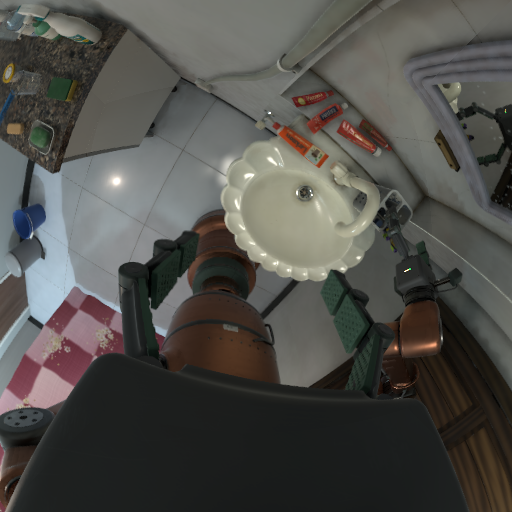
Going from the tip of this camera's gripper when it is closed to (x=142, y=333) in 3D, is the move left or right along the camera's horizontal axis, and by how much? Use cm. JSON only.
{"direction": "left", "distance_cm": 4.4}

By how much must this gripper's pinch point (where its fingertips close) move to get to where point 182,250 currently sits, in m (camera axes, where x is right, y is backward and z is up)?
(-0.054, 0.028, 0.015)

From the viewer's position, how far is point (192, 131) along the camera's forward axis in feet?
3.963

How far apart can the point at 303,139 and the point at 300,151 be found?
0.033 meters

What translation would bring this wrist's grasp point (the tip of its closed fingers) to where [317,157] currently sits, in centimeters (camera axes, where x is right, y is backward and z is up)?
(15.9, -37.8, 27.5)

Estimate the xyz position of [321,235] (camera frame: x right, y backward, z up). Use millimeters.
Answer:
(234, -779, 73)

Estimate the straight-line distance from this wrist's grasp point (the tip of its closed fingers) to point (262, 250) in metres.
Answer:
0.520

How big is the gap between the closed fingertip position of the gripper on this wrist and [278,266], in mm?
555

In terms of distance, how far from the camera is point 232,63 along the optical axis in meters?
0.390

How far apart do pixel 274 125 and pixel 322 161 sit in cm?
16.6

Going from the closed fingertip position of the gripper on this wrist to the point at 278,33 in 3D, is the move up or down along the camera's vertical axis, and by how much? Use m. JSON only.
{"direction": "up", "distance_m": 0.295}

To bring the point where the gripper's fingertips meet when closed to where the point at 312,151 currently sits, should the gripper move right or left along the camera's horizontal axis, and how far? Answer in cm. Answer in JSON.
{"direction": "right", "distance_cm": 14.4}

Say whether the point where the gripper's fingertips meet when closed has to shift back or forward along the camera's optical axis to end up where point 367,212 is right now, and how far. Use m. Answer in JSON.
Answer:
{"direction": "forward", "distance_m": 0.242}

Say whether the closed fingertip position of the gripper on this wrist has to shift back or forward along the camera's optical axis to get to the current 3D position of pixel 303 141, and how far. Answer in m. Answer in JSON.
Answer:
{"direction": "forward", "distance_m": 0.344}

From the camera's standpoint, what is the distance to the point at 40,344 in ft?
3.424

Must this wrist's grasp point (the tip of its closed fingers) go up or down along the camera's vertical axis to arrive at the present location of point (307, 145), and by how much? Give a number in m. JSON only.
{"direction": "up", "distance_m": 0.297}

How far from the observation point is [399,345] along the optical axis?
307 mm

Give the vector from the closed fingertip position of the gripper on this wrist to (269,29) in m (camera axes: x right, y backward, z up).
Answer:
(0.012, -0.014, 0.303)

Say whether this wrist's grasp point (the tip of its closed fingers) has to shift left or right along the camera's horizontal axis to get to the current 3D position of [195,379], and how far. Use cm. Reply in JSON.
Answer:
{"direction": "left", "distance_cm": 1.9}

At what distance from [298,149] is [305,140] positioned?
31mm
